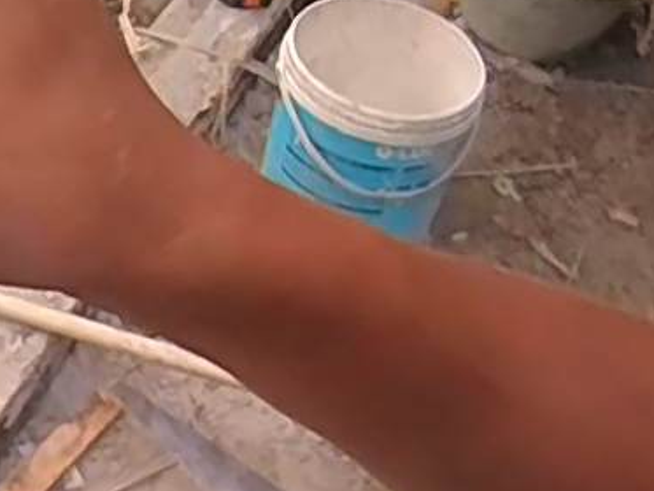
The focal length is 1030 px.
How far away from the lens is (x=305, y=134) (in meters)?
0.863

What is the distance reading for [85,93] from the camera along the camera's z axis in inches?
7.21

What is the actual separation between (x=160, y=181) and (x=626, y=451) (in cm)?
17.6

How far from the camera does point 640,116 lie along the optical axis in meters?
1.130

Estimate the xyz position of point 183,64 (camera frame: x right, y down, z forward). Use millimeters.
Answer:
(-140, -176, 987)

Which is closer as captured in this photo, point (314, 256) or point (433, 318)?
point (314, 256)

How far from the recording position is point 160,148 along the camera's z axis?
19.8cm

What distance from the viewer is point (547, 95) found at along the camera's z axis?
1138 mm

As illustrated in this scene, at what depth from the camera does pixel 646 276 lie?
968mm

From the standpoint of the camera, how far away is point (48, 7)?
0.176m

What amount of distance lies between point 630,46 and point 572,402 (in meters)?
0.999

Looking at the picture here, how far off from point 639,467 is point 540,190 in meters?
0.765

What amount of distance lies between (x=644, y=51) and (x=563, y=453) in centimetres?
99.9

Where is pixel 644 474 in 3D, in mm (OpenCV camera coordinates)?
(93, 67, 314)

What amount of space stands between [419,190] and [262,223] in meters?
0.682

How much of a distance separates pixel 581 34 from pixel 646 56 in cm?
14.6

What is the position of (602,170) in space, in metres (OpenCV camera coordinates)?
(0.285, -0.079, 1.084)

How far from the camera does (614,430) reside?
0.299 m

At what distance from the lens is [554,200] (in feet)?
3.444
